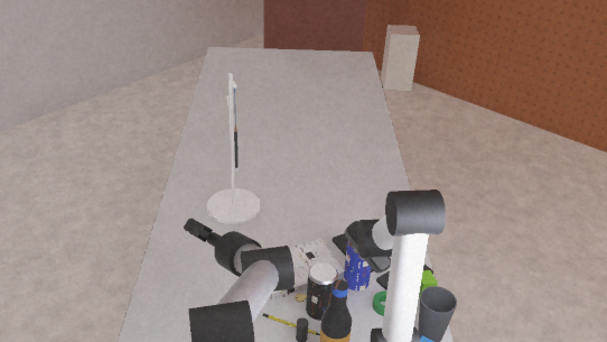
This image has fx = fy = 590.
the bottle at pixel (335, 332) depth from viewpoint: 1.13 metres
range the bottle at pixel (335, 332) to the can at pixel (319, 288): 0.15 metres
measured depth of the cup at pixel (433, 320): 1.23 metres
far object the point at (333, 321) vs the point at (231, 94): the point at (231, 94)
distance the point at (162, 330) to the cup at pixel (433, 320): 0.59 metres
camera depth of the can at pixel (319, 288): 1.27 metres
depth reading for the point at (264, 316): 1.33 metres
